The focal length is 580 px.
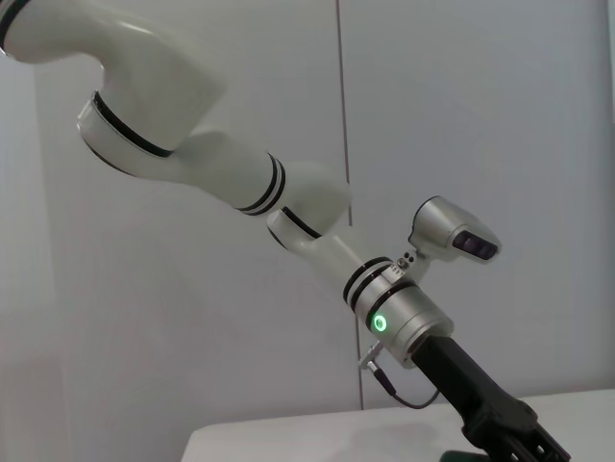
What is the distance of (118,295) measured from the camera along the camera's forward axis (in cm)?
73.4

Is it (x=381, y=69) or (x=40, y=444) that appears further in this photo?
(x=40, y=444)

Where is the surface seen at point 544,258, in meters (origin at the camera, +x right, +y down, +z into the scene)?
(0.303, 0.034, 0.770)

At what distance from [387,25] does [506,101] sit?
7.01 inches

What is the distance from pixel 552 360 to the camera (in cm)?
79.2

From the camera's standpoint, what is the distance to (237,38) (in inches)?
27.88

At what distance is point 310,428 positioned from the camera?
2.389ft

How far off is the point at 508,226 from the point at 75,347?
0.574 meters

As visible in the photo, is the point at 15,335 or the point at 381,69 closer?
the point at 381,69

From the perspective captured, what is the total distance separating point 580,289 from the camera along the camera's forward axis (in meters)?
0.779

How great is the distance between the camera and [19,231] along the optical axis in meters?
1.193

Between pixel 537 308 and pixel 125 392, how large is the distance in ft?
1.797

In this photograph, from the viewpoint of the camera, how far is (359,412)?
77.5 centimetres

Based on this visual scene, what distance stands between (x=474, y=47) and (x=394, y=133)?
0.143 metres

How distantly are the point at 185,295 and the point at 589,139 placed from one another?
552mm

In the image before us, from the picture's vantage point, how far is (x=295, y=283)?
2.452ft

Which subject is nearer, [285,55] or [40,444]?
[285,55]

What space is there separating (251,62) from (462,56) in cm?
26.2

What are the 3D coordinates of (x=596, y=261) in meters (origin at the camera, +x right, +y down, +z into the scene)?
(0.372, 0.038, 0.774)

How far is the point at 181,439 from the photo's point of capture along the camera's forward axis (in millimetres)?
758

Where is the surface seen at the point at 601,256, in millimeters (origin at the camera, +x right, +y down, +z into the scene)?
(378, 31, 773)
